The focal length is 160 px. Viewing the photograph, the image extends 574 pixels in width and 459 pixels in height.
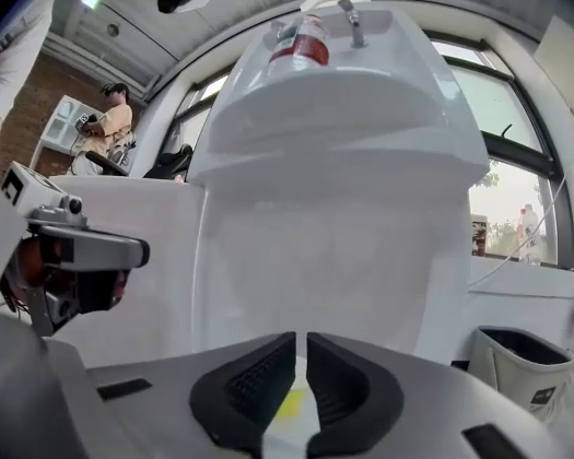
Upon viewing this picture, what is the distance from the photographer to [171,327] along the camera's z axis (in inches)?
6.92

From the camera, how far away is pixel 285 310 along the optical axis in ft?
0.463

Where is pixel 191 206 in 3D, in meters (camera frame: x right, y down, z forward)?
(-0.115, -0.030, 0.190)

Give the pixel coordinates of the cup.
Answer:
(291, 403)

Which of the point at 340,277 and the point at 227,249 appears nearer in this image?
the point at 340,277

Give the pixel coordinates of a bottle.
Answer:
[309,39]

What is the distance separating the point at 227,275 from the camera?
0.175 metres

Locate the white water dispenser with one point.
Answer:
[335, 128]

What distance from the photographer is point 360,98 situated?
0.292 ft

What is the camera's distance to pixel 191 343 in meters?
0.187

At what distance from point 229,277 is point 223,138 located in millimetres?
139

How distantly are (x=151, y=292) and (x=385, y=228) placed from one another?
271 mm

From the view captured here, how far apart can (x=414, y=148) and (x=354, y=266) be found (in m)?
0.095

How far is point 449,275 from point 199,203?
0.845ft

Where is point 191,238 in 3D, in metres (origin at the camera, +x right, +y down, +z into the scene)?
(-0.116, 0.009, 0.190)

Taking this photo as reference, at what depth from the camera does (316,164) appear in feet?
0.394

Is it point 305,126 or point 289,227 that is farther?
point 289,227

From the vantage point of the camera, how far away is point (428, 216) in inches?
4.00

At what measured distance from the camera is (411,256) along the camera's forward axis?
0.102 metres

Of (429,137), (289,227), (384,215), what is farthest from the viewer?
(289,227)
